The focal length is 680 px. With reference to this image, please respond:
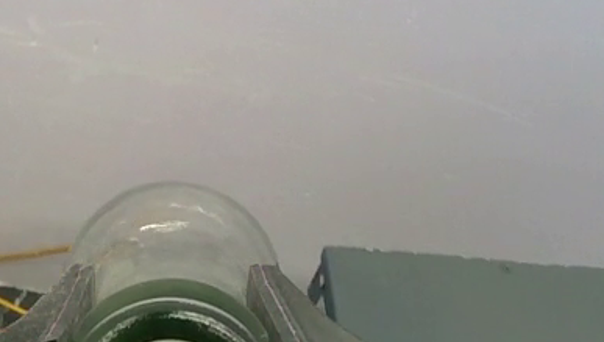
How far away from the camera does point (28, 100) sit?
0.455m

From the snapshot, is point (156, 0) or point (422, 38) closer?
point (156, 0)

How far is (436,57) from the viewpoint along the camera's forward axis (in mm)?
456

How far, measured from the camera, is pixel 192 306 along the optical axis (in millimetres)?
106

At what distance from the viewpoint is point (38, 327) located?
0.317ft

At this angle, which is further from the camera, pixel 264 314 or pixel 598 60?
pixel 598 60

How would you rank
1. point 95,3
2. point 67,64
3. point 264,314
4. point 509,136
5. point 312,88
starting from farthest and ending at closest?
point 509,136 → point 312,88 → point 67,64 → point 95,3 → point 264,314

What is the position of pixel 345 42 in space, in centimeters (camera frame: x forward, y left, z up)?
(44.3, -2.6, 8.1)

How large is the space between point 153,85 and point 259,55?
0.075m

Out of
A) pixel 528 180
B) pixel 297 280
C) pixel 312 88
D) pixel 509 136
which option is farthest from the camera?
pixel 297 280

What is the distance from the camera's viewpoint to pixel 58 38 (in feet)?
1.385

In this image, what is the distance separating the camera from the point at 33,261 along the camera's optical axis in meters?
0.579

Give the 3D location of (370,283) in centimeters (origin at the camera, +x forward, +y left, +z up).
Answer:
(34.9, -3.3, -5.7)

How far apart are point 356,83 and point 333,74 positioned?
0.059 ft

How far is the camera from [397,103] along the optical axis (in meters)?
0.483

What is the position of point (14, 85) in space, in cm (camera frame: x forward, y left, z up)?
(44.5, 19.9, 6.0)

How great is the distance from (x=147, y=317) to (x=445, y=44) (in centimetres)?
37.8

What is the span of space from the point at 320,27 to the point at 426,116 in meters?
0.107

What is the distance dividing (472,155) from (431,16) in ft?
0.417

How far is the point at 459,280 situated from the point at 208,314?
0.915 feet

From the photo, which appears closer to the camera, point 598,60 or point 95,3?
point 95,3

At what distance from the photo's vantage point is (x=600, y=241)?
600 millimetres

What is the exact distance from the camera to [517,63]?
462 millimetres
